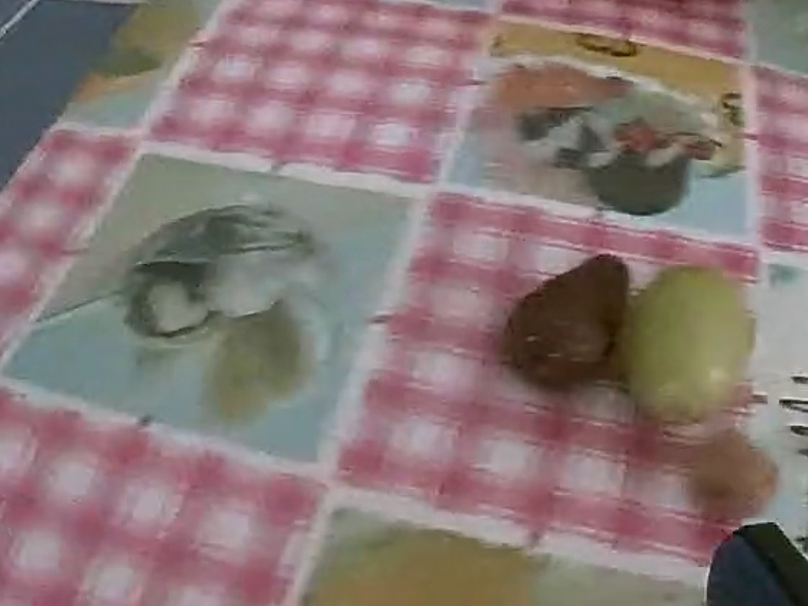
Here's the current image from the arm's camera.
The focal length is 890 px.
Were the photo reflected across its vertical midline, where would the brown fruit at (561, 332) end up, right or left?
Left.
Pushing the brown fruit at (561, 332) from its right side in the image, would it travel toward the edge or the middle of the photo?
The middle.
